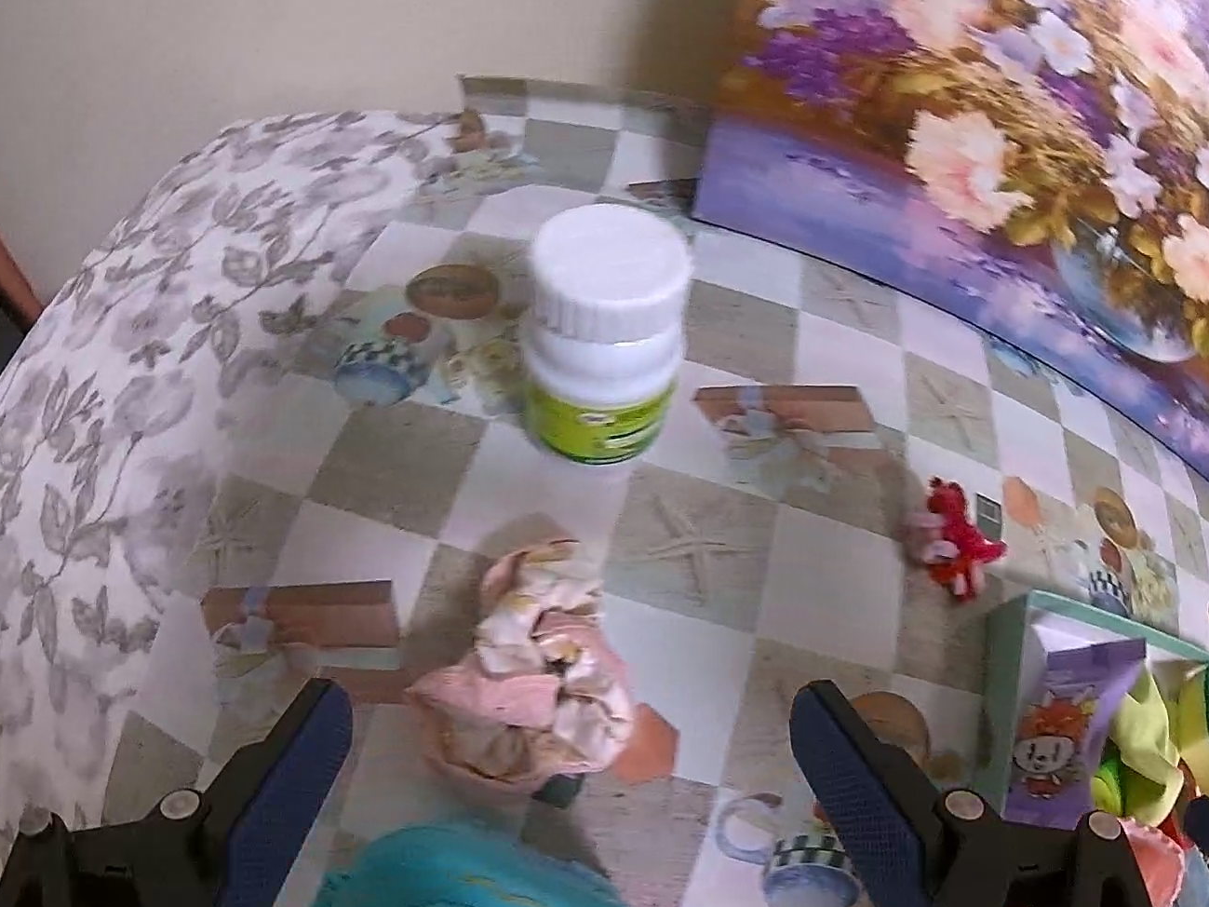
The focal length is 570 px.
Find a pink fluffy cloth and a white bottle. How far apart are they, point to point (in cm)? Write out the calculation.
Pink fluffy cloth: pixel (535, 705), depth ≈ 17.7 cm
White bottle: pixel (603, 331), depth ≈ 16.0 cm
Offset in the image plane ≈ 11.6 cm
Depth offset = 17.7 - 16.0 = 1.7 cm
Straight-line distance = √(offset in the image plane² + depth offset²) = √(11.6² + 1.7²) = 11.7 cm
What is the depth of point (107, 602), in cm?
21.4
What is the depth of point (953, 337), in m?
0.28
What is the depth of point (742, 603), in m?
0.22
